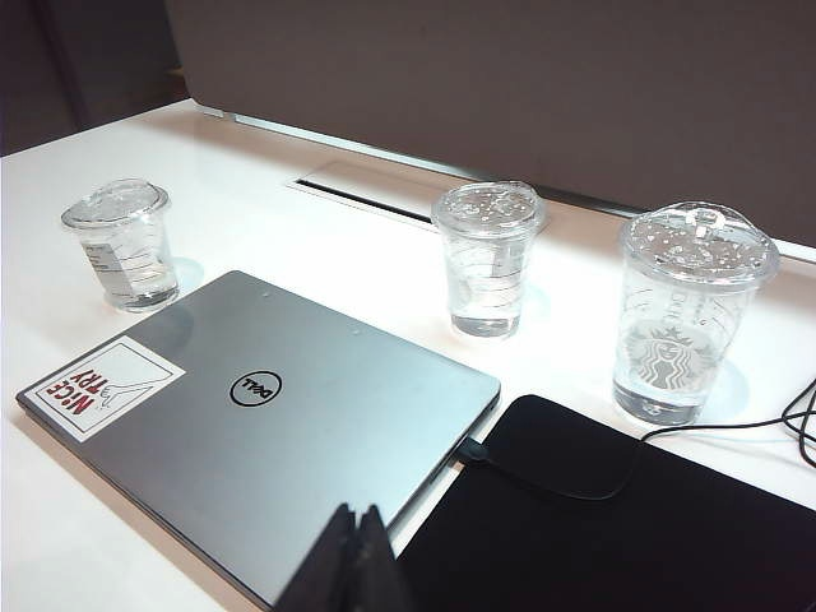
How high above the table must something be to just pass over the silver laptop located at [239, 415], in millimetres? 20
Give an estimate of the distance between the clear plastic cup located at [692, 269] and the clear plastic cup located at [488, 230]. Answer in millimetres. 156
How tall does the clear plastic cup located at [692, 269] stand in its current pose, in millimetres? 150
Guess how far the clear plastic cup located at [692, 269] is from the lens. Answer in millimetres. 361
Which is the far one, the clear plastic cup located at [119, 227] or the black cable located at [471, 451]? clear plastic cup
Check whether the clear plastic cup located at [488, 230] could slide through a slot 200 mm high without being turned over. Yes.
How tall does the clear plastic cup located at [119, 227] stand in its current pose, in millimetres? 112
